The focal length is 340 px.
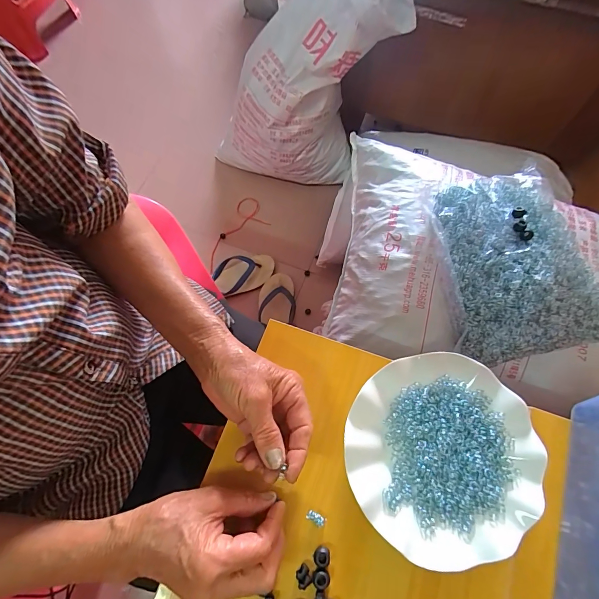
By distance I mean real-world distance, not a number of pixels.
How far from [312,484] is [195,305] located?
21.1 cm

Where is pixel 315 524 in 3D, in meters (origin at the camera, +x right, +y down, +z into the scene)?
(0.016, 0.213, 0.306)

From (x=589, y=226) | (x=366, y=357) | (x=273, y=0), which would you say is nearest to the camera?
(x=366, y=357)

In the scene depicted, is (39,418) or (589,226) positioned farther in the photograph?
(589,226)

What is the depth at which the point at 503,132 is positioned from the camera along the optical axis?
0.944 m

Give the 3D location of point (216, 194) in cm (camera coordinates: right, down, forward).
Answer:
(-25.4, -32.1, 107.1)

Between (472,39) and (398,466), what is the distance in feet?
3.083

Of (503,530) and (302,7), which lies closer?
(503,530)

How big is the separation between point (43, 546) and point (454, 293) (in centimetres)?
49.2

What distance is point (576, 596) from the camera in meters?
0.257

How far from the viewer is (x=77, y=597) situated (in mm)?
670

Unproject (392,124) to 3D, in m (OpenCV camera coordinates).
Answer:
(0.282, -0.527, 1.039)

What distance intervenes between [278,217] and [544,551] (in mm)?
931

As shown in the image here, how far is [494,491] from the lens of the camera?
29.8 cm

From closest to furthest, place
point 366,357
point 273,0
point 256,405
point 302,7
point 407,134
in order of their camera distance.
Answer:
point 256,405 < point 366,357 < point 302,7 < point 407,134 < point 273,0

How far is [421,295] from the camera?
0.473m

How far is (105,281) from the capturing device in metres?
0.367

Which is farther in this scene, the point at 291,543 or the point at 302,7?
the point at 302,7

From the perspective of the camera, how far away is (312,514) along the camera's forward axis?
12.02 inches

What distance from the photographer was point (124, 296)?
0.367 meters

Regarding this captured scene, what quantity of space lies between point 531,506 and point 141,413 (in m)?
0.399

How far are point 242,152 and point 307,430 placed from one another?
90.9cm

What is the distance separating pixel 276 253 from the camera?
0.990 meters
